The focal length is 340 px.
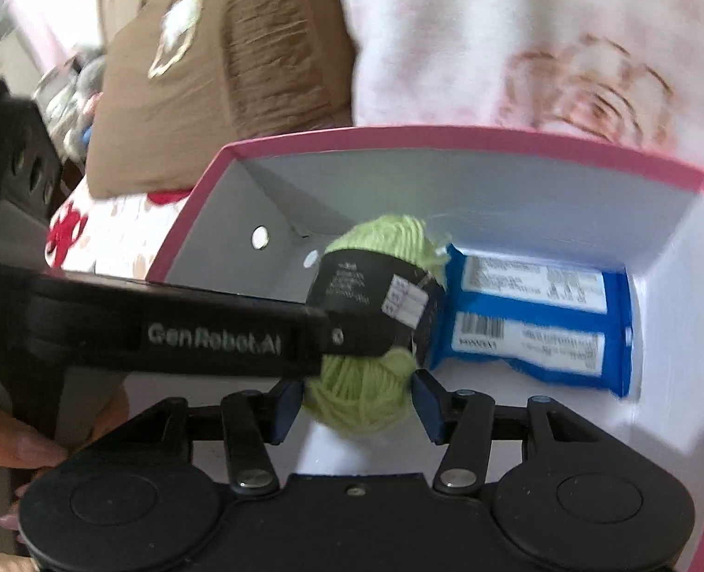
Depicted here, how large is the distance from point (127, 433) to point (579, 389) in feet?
0.689

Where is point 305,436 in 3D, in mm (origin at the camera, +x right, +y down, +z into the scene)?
(-31, 100, 212)

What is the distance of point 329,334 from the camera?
9.6cm

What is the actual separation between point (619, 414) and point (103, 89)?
83.4cm

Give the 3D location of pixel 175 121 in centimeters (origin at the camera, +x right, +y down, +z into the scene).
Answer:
(-19.9, -18.9, 32.2)

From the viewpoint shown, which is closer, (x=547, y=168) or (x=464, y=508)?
(x=464, y=508)

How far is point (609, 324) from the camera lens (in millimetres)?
153

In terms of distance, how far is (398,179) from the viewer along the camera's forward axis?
0.613ft

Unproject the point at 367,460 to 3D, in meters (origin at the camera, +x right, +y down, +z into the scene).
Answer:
(0.009, 0.107, 0.193)

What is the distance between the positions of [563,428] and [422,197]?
0.152 metres

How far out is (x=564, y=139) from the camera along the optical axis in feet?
0.386

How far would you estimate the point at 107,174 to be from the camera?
0.468 meters

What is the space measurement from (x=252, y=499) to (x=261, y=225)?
8.83 inches

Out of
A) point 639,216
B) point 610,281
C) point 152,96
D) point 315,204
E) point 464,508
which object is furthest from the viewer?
point 152,96

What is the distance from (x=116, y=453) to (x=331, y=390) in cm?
8.7

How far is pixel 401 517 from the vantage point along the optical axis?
4.7 centimetres

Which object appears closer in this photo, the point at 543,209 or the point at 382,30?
the point at 543,209

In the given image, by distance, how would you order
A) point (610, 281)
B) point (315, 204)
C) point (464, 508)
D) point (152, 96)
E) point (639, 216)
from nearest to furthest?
point (464, 508), point (639, 216), point (610, 281), point (315, 204), point (152, 96)

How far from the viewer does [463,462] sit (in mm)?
60

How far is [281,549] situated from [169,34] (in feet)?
1.496

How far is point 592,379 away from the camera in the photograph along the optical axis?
0.147 m

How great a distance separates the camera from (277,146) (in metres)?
0.192
